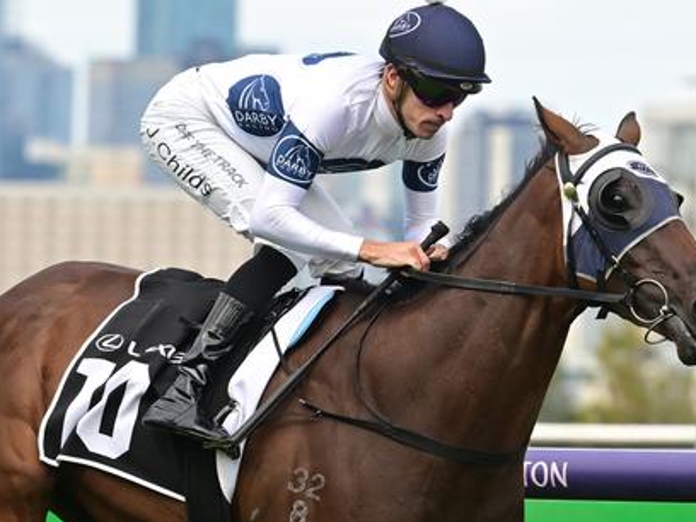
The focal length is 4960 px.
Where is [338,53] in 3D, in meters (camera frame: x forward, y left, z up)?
(13.96, 0.03, 0.58)

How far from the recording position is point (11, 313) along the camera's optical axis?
1468cm

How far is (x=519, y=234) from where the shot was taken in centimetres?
1292

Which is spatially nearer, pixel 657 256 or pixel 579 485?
pixel 657 256

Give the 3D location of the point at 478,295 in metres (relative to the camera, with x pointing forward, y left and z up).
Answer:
(12.89, -0.34, -0.09)

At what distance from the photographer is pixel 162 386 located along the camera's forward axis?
1367 cm

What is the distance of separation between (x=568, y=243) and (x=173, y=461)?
1.46 meters

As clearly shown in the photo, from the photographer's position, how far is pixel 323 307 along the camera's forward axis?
13479mm

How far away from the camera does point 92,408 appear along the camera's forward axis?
13847mm

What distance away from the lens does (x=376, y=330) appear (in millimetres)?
13172

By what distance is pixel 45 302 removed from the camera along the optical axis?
48.1 ft

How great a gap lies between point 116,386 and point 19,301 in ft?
3.24

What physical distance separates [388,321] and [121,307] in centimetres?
141

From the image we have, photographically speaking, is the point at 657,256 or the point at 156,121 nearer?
the point at 657,256

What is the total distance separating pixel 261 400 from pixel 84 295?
61.4 inches

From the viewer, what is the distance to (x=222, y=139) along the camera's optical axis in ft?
47.3

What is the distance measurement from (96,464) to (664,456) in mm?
2112

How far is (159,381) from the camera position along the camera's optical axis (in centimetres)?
1371

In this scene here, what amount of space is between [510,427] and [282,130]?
1203 millimetres

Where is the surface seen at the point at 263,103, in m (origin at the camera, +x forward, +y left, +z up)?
(14.01, 0.24, 0.45)
